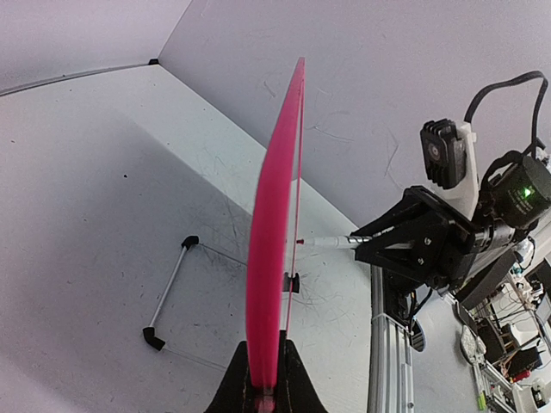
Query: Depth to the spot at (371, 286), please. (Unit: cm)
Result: ~56.9 centimeters
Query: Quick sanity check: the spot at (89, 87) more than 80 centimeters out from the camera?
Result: no
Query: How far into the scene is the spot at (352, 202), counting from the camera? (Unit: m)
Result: ~0.725 meters
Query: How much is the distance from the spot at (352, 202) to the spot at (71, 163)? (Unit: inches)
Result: ~24.5 inches
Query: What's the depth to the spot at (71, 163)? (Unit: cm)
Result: ~32.2 centimeters
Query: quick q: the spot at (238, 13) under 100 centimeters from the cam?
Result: yes
